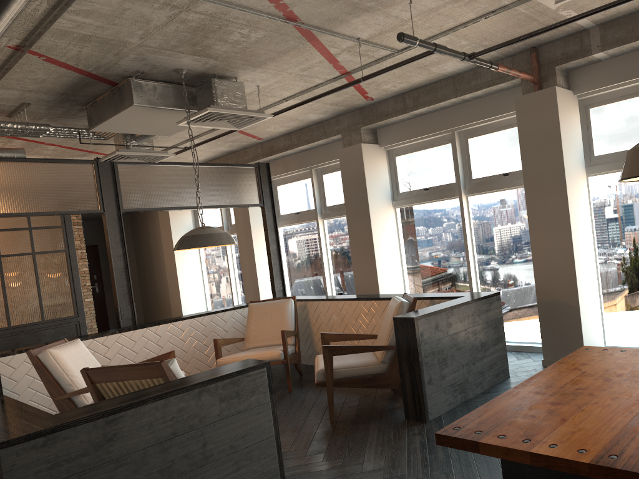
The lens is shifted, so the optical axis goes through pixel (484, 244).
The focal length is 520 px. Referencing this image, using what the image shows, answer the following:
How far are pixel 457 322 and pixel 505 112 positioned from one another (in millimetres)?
2450

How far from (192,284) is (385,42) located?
310 inches

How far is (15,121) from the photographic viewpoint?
16.9 ft

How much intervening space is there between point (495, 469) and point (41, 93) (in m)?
5.09

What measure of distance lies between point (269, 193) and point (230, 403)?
5401 mm

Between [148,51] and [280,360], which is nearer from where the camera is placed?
[148,51]

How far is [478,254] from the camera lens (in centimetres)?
621

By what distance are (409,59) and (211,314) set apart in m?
4.09

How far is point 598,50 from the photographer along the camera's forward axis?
4642 millimetres

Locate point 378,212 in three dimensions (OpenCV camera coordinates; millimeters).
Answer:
(-1358, -416, 6662)

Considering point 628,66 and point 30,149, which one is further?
point 30,149

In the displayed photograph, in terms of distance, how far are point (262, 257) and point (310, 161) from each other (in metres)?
1.85

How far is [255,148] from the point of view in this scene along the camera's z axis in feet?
26.3

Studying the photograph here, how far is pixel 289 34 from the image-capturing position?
4.00 m

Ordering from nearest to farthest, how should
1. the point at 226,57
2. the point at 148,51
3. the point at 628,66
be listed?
1. the point at 148,51
2. the point at 226,57
3. the point at 628,66

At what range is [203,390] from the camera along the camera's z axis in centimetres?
270

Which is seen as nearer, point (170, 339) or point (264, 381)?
point (264, 381)

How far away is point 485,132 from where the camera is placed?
19.7ft

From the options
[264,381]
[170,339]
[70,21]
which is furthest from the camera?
[170,339]

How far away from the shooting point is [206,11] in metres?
3.47

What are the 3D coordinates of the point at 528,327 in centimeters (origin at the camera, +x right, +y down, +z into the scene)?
(51, 94, 589)

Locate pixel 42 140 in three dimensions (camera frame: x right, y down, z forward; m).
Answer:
(-5.29, -1.25, 6.21)

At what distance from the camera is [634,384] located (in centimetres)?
198
